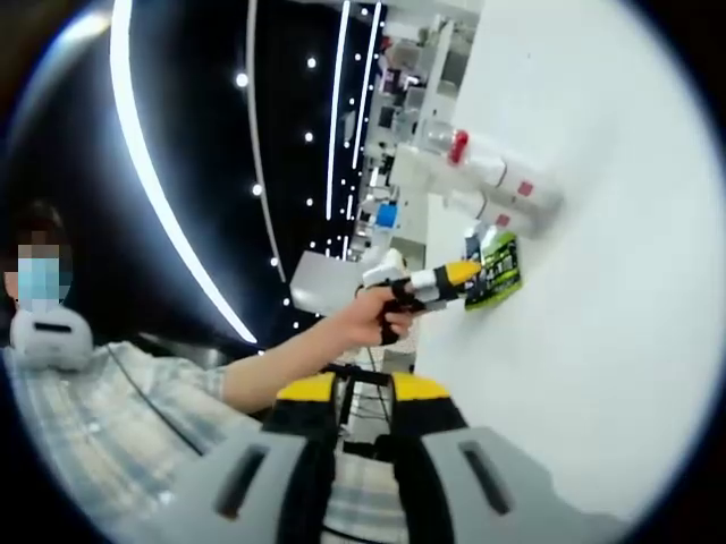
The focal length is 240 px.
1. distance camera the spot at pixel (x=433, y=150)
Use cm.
Around 22.9 centimetres.
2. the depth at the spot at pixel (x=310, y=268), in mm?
Around 4848 millimetres.
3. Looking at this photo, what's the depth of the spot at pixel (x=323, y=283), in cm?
Around 468.3 centimetres.
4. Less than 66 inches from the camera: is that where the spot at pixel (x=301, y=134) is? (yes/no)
No.
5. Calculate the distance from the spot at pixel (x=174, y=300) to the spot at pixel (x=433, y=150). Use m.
Around 3.003 metres.
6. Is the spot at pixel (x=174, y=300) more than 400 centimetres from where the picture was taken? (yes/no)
No.
